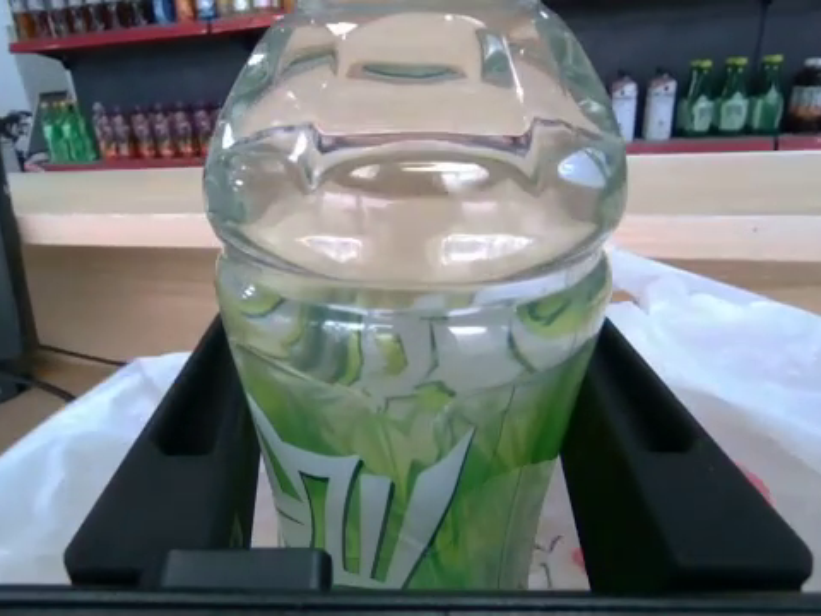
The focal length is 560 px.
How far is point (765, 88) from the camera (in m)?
1.470
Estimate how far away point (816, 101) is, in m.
1.415
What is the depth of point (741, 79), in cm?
151.3
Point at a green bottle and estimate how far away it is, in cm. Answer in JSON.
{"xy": [767, 101], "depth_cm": 145.7}
